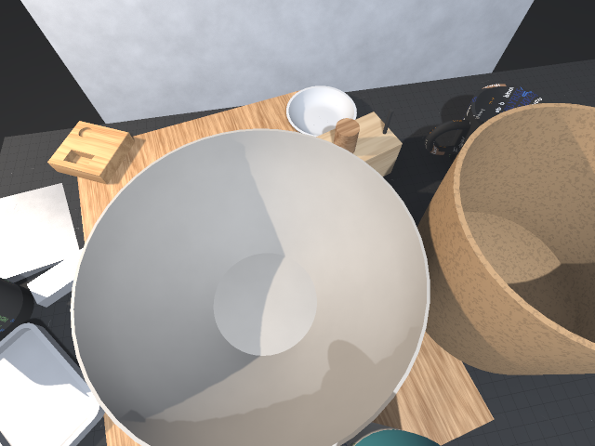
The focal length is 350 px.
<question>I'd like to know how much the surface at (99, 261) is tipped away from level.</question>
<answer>71 degrees.</answer>
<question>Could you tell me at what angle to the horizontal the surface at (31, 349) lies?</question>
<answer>0 degrees.</answer>
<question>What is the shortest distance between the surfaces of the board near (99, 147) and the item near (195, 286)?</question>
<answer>13 cm.</answer>
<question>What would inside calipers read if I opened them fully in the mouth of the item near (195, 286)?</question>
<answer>23 cm.</answer>
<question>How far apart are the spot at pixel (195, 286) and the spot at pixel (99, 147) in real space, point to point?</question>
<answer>21 cm.</answer>
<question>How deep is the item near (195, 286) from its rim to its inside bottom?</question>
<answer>10 cm.</answer>
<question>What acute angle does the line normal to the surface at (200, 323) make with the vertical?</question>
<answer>47 degrees.</answer>
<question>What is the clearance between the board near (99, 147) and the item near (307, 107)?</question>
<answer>18 cm.</answer>
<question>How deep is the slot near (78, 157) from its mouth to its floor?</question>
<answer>1 cm.</answer>
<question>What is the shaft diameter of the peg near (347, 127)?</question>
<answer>2 cm.</answer>
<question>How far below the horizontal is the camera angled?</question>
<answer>63 degrees.</answer>
